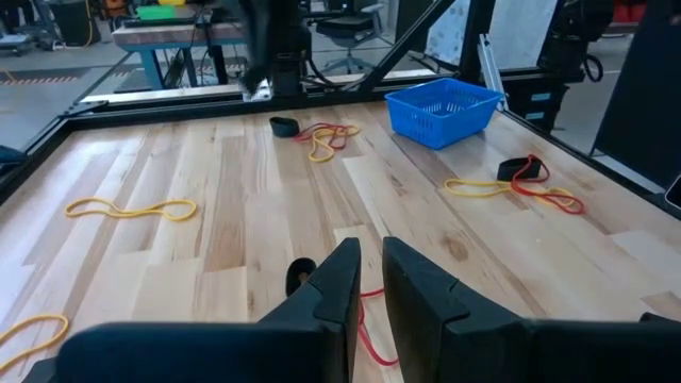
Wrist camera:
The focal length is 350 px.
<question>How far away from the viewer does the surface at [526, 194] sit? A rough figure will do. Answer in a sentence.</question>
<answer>From the viewpoint of this photo, the surface at [526, 194] is 16in away.</answer>
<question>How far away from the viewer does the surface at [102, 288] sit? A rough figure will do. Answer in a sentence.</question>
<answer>From the viewpoint of this photo, the surface at [102, 288] is 12in away.</answer>
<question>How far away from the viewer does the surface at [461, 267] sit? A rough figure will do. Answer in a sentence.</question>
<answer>From the viewpoint of this photo, the surface at [461, 267] is 12in away.</answer>
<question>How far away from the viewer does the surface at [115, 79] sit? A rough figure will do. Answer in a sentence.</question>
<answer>From the viewpoint of this photo, the surface at [115, 79] is 136in away.</answer>
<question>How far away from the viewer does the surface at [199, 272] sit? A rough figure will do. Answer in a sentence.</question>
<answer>From the viewpoint of this photo, the surface at [199, 272] is 12in away.</answer>
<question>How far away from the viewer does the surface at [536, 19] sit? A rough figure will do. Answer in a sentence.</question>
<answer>From the viewpoint of this photo, the surface at [536, 19] is 94in away.</answer>
